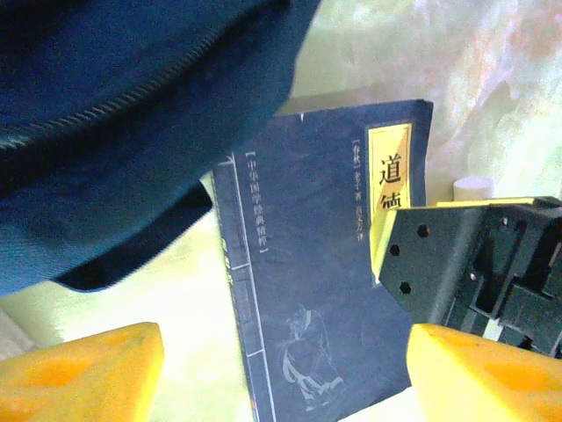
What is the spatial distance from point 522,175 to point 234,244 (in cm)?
26.5

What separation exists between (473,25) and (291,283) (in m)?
0.207

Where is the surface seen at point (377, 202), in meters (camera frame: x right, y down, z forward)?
(0.055, -0.005, 0.196)

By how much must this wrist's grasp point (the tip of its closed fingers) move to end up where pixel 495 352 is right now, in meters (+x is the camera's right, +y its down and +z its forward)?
(0.044, 0.000, -0.023)

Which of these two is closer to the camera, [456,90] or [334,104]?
[334,104]

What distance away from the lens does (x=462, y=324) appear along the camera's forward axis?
0.141 meters

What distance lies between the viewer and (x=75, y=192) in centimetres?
8.3

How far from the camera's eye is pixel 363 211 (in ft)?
0.633

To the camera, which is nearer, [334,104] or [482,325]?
[482,325]

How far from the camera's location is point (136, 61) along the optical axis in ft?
0.281

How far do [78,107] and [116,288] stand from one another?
0.302ft

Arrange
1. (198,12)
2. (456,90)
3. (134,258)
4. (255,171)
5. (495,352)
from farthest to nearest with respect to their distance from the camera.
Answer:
(456,90), (255,171), (134,258), (198,12), (495,352)

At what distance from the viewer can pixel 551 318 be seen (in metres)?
0.112

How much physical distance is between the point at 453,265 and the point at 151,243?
119 mm

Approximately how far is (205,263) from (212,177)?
1.62 inches

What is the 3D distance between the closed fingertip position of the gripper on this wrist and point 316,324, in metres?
0.108

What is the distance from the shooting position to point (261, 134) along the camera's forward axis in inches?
6.26

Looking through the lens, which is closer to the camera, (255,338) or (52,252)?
(52,252)

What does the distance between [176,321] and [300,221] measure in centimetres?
7.7

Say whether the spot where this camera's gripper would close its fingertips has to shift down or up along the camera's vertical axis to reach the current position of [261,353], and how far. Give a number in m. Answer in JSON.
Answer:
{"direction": "down", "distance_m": 0.046}

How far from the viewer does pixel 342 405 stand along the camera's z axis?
0.704ft

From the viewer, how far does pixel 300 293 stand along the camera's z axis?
186 mm

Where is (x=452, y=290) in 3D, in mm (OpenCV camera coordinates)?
(72, 33, 143)

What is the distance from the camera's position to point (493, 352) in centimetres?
7.2

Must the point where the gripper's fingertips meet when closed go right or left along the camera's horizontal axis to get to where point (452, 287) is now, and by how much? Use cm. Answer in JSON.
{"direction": "right", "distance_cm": 7.0}

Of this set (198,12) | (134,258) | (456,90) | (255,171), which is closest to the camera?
(198,12)

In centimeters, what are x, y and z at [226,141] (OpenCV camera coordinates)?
(-1.7, -2.1, 10.6)
